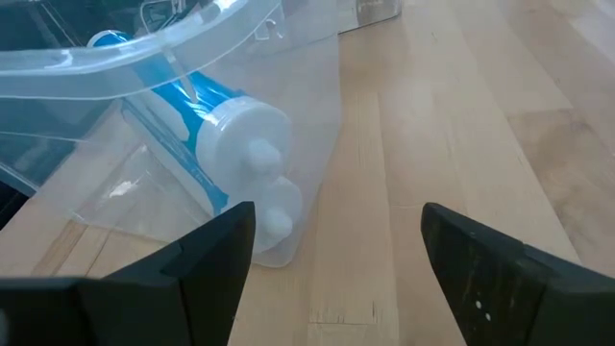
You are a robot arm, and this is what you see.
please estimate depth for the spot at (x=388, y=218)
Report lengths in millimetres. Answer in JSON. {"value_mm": 199}
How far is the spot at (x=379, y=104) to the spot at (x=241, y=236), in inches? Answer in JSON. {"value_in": 8.8}
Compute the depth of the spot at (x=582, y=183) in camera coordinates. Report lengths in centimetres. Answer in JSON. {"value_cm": 18.8}
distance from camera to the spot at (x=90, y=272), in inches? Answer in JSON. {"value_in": 8.5}
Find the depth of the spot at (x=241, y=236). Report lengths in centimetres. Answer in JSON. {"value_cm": 9.0}
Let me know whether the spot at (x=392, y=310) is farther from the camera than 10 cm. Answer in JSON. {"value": true}
